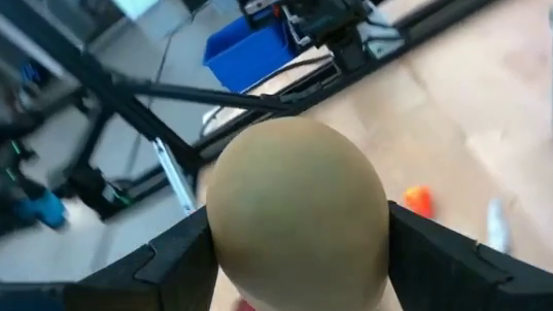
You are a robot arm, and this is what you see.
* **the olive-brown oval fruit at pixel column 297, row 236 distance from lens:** 8.3 cm
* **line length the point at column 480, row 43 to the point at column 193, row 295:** 53.5 cm
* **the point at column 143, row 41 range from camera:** 482.8 cm
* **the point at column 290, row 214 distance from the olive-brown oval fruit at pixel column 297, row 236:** 0.6 cm
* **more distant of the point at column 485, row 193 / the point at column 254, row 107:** The point at column 254, row 107
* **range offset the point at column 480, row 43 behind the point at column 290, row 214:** 38.9 cm
